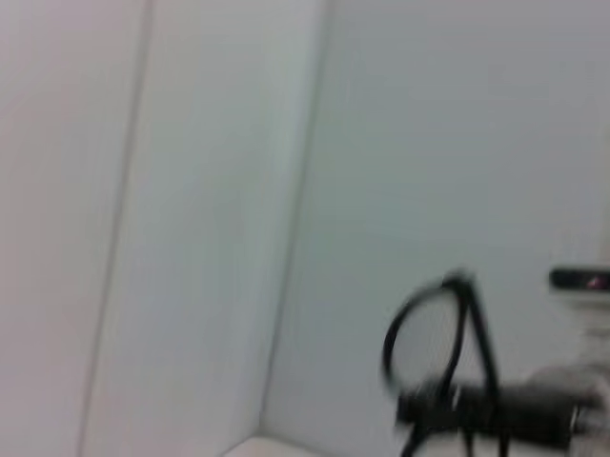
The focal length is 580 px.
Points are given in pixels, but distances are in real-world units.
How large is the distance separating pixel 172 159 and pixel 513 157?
1.391ft

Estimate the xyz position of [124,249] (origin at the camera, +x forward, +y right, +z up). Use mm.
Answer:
(456, -136, -15)

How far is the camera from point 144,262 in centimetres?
48.5

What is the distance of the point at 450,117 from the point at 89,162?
1.585 ft

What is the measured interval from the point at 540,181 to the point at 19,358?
0.582 m

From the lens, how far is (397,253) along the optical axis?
75.4 cm

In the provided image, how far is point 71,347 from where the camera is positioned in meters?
0.421

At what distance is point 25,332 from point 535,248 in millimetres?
557

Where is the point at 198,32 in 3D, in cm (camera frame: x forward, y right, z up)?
(49.8, -8.5, 16.9)

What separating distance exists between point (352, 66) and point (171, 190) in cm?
39.0

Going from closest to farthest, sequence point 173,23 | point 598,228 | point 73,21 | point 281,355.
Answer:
point 73,21, point 173,23, point 598,228, point 281,355

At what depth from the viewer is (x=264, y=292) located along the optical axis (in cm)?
74.4

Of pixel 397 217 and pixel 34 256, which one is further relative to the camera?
pixel 397 217

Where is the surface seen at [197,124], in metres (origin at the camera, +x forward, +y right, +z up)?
(0.522, -0.091, 0.096)

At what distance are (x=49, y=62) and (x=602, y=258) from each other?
23.70 inches

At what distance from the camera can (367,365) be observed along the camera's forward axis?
0.765 meters

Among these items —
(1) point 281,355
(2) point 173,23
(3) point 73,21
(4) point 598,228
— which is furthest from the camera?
(1) point 281,355

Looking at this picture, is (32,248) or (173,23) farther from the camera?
(173,23)

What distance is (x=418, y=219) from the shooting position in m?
0.746

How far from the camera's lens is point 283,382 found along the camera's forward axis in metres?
0.809

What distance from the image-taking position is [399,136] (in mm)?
759

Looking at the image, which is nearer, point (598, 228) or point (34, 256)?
point (34, 256)

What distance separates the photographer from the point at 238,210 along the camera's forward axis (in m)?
0.632
